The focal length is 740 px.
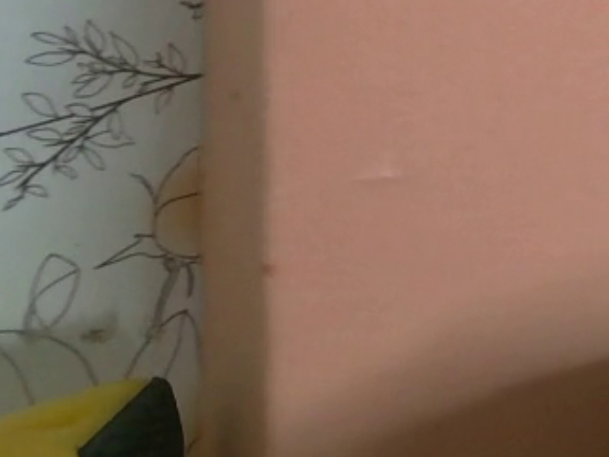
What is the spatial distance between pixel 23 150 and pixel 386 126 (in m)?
0.06

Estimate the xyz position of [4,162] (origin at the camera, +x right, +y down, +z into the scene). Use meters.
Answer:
(-0.043, -0.010, 0.114)

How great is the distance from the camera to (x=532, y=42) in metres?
0.10

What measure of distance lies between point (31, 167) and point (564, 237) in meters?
0.08

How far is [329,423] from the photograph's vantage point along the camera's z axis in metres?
0.08

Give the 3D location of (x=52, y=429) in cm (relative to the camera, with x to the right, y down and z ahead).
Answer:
(-2.6, 2.0, 8.4)

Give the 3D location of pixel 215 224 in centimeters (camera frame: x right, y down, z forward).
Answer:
(-1.2, -0.1, 11.0)

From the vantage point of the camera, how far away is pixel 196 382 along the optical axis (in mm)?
116

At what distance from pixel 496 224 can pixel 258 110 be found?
0.104 feet

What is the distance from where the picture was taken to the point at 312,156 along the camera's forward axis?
0.09 metres

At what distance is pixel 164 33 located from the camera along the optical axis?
12.3cm

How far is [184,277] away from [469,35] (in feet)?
0.19

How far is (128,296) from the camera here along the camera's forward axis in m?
0.12

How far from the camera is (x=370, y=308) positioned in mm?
84

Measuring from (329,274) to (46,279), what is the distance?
0.05 meters

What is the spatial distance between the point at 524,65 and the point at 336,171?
0.102 ft

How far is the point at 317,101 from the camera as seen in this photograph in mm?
86

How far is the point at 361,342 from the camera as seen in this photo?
0.272 ft
